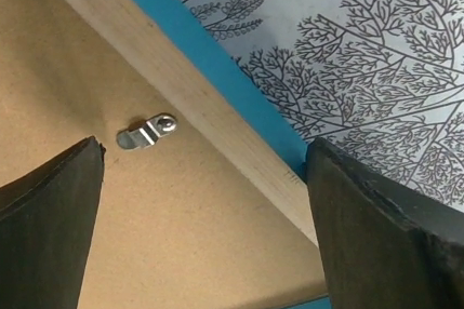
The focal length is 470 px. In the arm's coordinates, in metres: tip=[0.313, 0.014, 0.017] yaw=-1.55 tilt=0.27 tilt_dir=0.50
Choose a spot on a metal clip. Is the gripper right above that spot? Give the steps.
Metal clip: pixel (137, 138)
Where the gripper would land: (206, 126)
Gap right in the picture ≈ -0.023 m
Gap up in the picture ≈ -0.006 m
Picture right, in the arm's axes = (cos(yaw), sin(yaw)) = (cos(-1.55), sin(-1.55)) = (0.021, -1.000)
Picture up, in the arm's axes = (-sin(yaw), cos(yaw)) = (1.000, 0.021)
Move = gap right × picture right + gap up × picture up = -0.023 × (0.021, -1.000) + (-0.006) × (1.000, 0.021) = (-0.006, 0.023) m
New position = tip + move = (0.313, 0.014) + (-0.006, 0.023) = (0.307, 0.037) m
Distance to move = √((-0.006)² + 0.023²) = 0.024 m
Lined up (within 0.02 m)? 0.024 ≥ 0.02, so no
